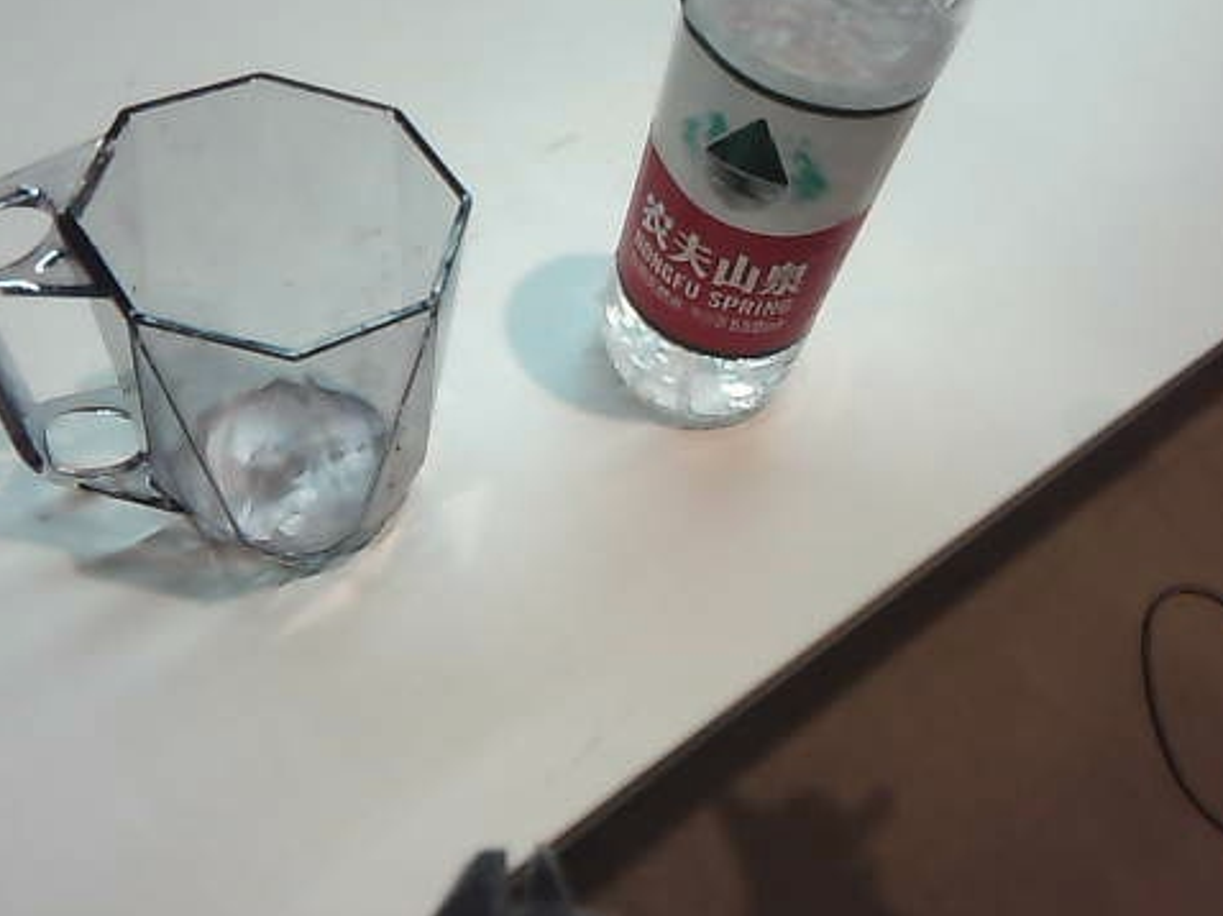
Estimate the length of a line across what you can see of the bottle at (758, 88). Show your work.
Actual size: about 5.6 cm
Edges: (670, 59), (905, 137)
Size in pixels = sqrt((905 - 670)^2 + (137 - 59)^2) = 248 px
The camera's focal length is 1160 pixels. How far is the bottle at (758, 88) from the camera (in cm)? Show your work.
Distance from the camera = focal length * actual size / size in pixels = 1160 * 5.6 / 248 = 26.2 cm
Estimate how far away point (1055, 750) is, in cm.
109.7
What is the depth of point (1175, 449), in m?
1.347
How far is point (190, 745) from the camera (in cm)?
27.7
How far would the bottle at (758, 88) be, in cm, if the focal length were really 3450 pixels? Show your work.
Distance from the camera = focal length * actual size / size in pixels = 3450 * 5.6 / 248 = 77.9 cm
